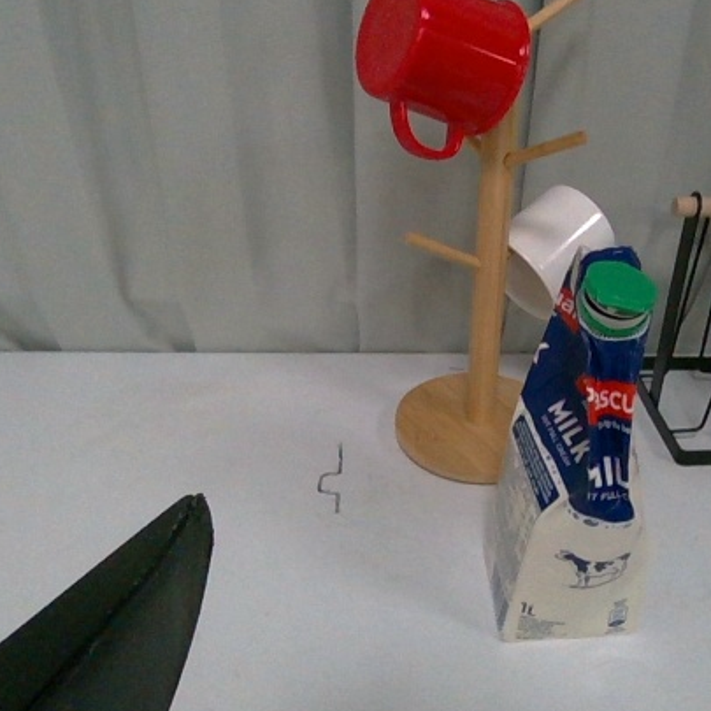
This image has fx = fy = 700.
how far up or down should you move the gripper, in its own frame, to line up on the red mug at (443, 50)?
1.1 in up.

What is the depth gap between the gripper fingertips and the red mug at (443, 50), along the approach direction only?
11.7 in.

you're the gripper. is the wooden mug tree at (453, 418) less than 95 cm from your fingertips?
Yes.

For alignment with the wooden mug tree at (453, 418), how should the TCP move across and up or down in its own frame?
0.6 in right / 9.3 in down.

